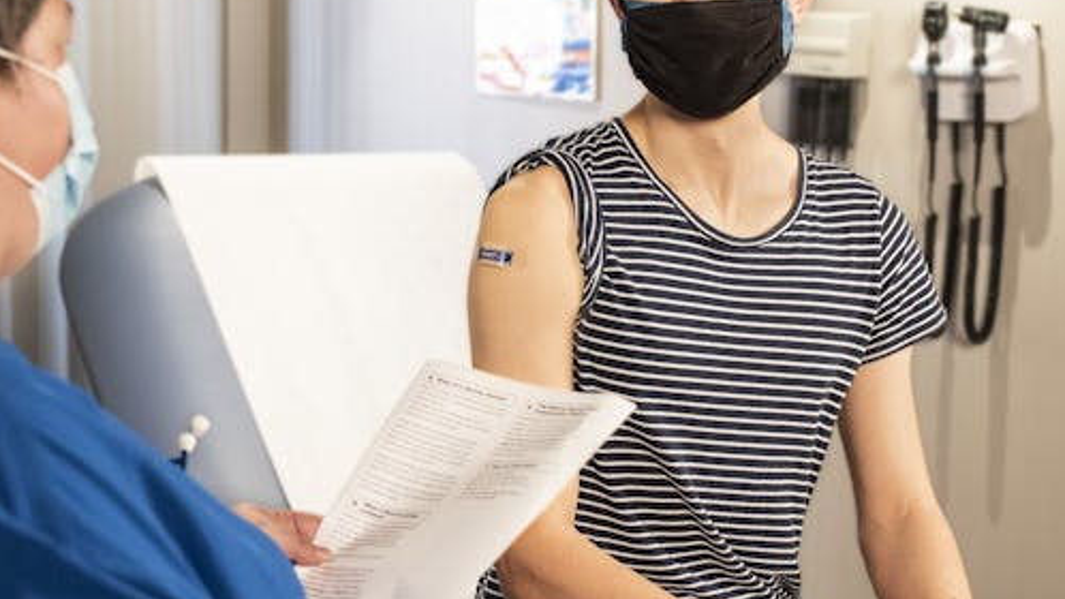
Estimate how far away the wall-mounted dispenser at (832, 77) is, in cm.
270.9
